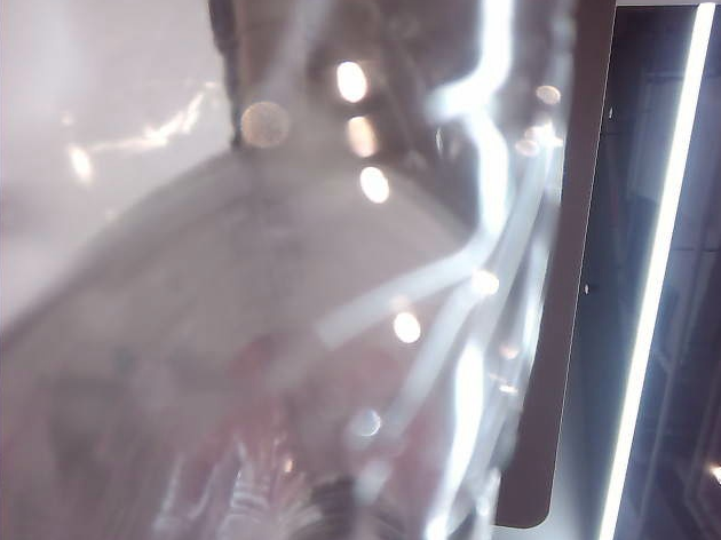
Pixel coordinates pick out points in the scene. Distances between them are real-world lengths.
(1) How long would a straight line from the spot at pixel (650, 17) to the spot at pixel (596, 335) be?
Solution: It's about 197.2 cm.
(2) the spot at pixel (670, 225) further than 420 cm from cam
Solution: No.
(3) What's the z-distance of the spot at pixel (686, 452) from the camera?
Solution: I'd estimate 309.6 cm.
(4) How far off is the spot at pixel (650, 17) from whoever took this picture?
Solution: Roughly 305.0 cm from the viewpoint.
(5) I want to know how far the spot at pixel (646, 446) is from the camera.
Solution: The depth is 330.1 cm.
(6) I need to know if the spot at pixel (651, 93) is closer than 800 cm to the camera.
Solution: Yes.
